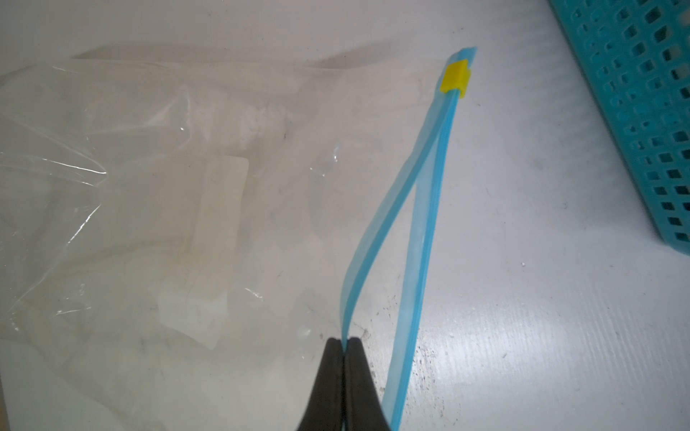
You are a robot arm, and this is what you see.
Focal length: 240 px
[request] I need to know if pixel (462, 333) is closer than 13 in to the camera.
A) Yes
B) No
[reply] A) Yes
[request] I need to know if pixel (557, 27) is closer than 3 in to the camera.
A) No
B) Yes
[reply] A) No
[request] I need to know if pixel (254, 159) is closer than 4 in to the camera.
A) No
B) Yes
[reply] A) No
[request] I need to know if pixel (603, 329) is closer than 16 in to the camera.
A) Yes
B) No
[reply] A) Yes
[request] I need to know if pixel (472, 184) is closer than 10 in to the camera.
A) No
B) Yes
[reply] B) Yes
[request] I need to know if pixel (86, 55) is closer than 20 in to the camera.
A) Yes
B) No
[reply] A) Yes
